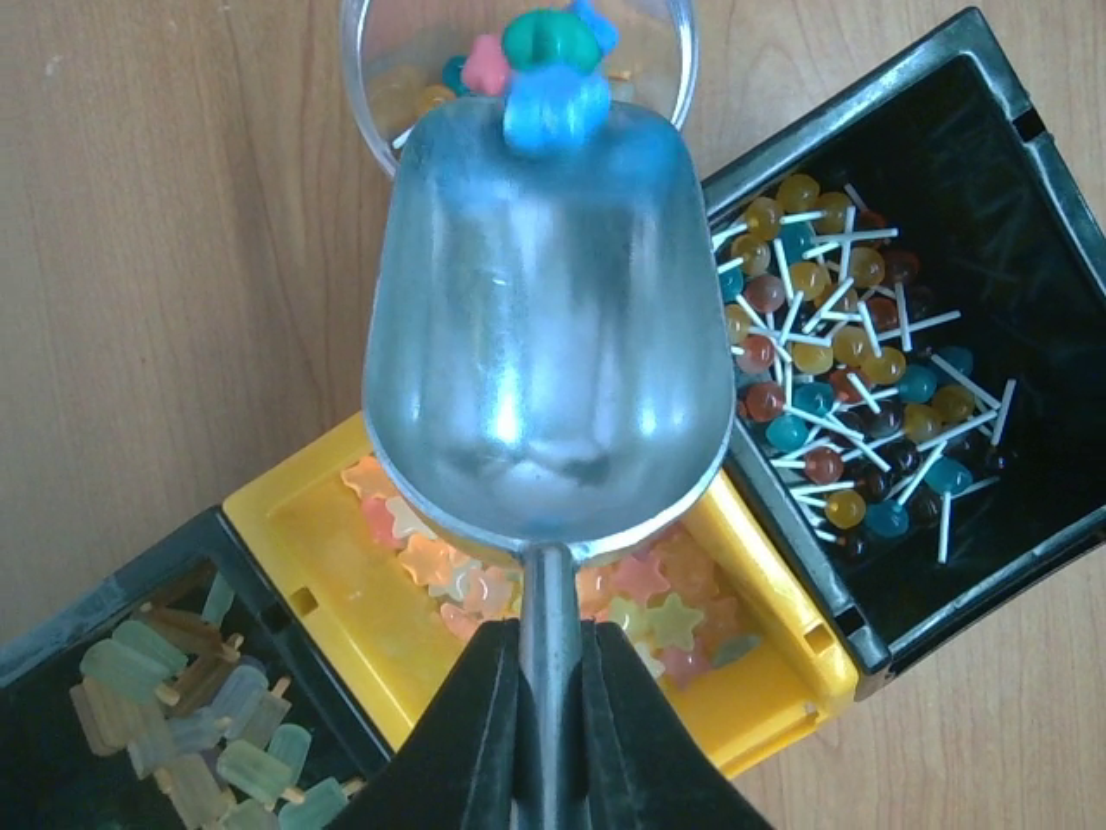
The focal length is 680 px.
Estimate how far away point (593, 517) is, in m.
0.094
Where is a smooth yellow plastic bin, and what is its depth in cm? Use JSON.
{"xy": [374, 623], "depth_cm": 19.8}
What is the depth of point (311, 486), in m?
0.183
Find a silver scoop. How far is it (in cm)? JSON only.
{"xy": [550, 370], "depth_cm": 9.9}
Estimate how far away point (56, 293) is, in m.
0.253
